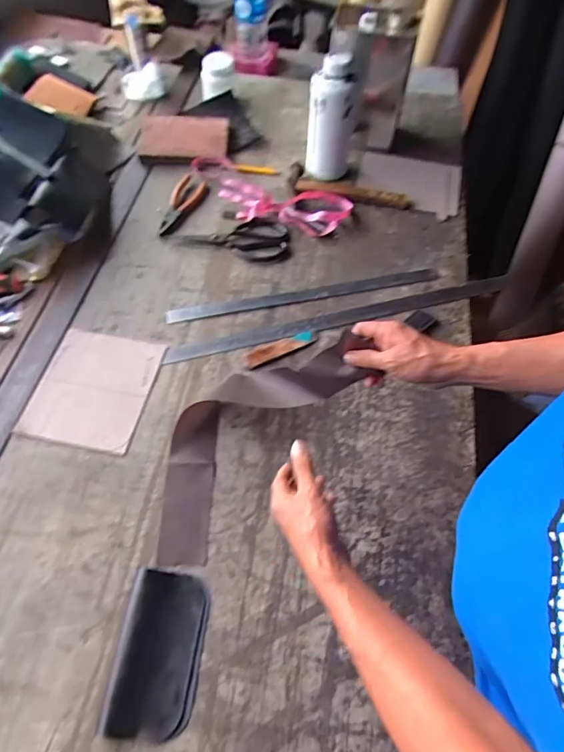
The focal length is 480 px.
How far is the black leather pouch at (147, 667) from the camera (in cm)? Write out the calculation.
Edge pixels: (177, 573), (140, 739)
True size: about 19.0 cm
Apparent size = sqrt((177 - 140)^2 + (739 - 573)^2) = 170 px
Distance from the camera = focal length * true size / apparent size = 480 * 19.0 / 170 = 53.6 cm
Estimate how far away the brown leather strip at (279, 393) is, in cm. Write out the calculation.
Edge pixels: (361, 338), (156, 564)
True size: about 42.1 cm
Apparent size = sqrt((361 - 156)^2 + (564 - 338)^2) = 305 px
Distance from the camera = focal length * true size / apparent size = 480 * 42.1 / 305 = 66.3 cm
